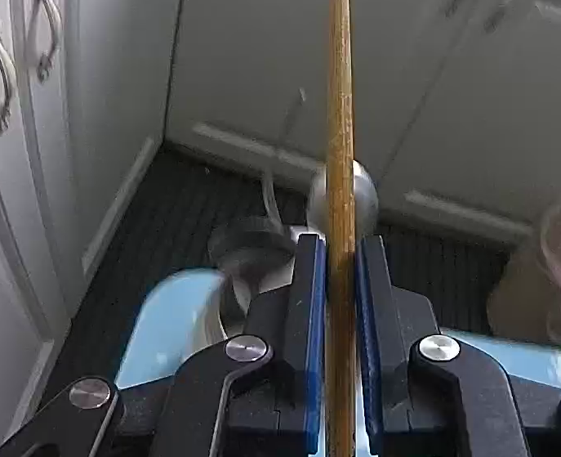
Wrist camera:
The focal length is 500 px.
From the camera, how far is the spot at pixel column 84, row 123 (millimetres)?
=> 579 mm
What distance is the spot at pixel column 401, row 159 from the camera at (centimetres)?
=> 95.9 cm
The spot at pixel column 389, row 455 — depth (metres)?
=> 0.075 m
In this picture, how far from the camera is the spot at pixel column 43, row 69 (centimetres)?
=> 40.9 cm
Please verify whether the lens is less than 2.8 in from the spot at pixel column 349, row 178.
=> nope
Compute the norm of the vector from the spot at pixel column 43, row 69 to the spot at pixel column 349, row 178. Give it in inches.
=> 15.2 in
